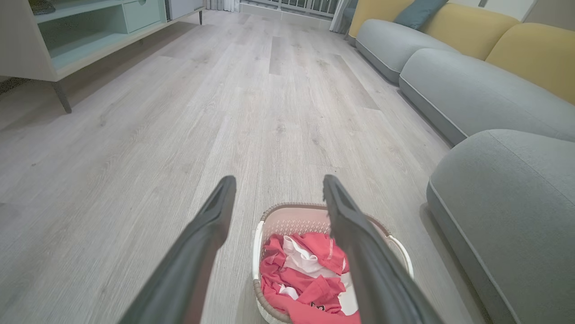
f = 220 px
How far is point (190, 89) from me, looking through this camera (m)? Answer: 1.193 m
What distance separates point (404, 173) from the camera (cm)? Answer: 94.0 cm
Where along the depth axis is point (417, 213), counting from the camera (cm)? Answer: 77.0 cm
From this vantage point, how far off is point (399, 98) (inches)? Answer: 65.6 in
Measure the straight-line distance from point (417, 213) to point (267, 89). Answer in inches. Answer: 40.8 in
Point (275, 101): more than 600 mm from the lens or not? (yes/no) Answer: Yes
